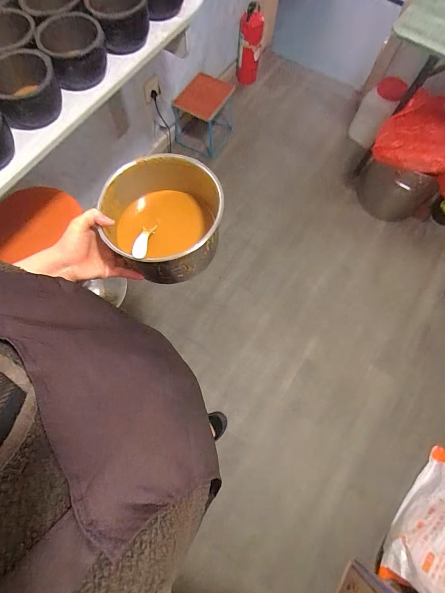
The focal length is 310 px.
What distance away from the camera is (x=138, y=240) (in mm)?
503

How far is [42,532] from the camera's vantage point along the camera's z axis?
0.511ft

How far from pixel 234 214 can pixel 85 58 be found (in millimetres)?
1094

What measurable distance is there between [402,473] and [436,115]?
4.960 ft

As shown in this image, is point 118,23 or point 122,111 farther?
point 122,111

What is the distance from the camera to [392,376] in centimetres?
148.6

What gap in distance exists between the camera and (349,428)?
141.3 cm

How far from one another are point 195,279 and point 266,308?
1.235 ft

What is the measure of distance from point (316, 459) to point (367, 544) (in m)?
0.365

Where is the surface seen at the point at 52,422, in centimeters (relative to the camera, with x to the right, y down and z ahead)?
(-11.2, 8.3, 19.8)

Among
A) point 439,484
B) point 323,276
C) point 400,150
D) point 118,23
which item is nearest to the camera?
point 118,23

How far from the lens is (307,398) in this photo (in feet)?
4.597

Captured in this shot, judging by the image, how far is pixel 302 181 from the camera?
6.063 feet

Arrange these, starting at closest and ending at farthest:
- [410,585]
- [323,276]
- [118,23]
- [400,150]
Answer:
[118,23]
[410,585]
[400,150]
[323,276]

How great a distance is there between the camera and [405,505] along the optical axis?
1.233 metres

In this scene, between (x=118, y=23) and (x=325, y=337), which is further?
(x=325, y=337)

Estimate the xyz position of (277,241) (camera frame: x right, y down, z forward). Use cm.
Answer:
(28.8, -28.8, 167.0)

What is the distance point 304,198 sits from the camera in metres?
1.801

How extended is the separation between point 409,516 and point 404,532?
0.197 ft

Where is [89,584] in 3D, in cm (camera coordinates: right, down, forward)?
(-6.9, 15.0, 15.4)

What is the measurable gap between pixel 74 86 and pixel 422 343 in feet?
5.466

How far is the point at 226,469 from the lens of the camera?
1.274m

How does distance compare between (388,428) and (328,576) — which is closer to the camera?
(328,576)
